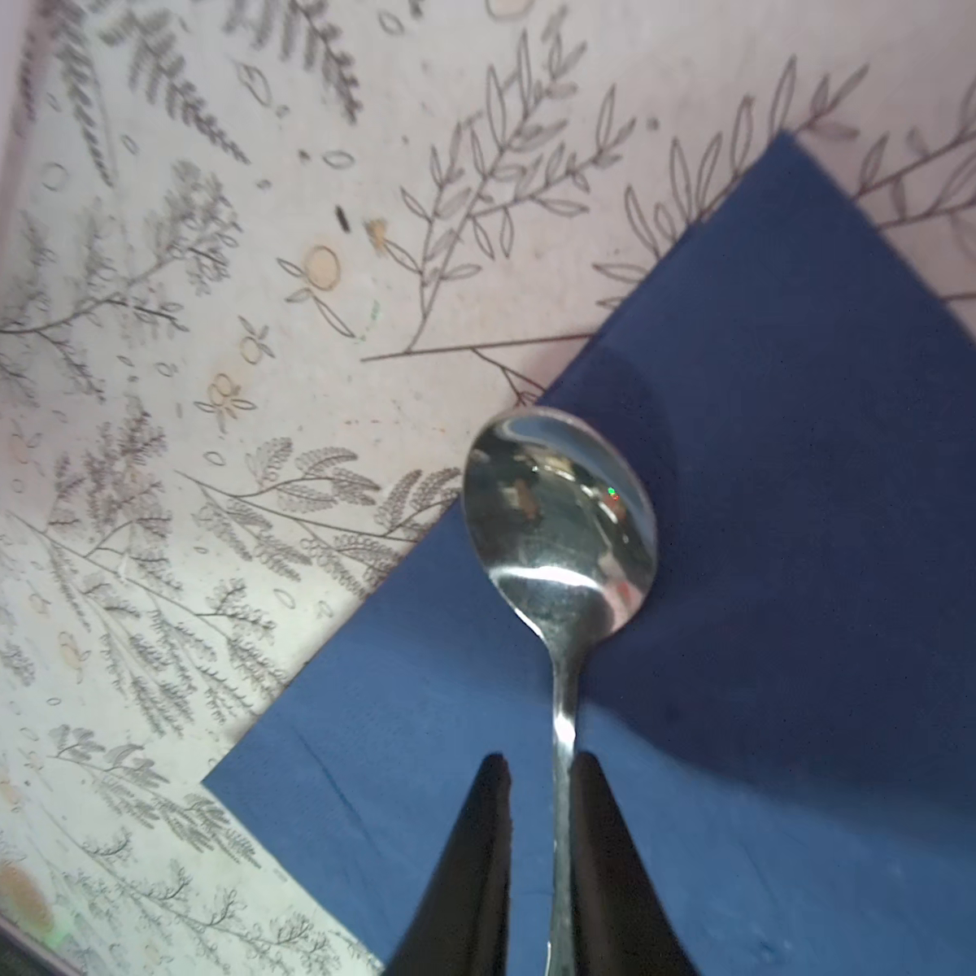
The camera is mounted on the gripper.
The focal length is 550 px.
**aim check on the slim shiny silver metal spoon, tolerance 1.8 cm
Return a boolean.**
false

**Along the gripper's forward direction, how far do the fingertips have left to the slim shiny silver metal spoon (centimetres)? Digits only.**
1.4

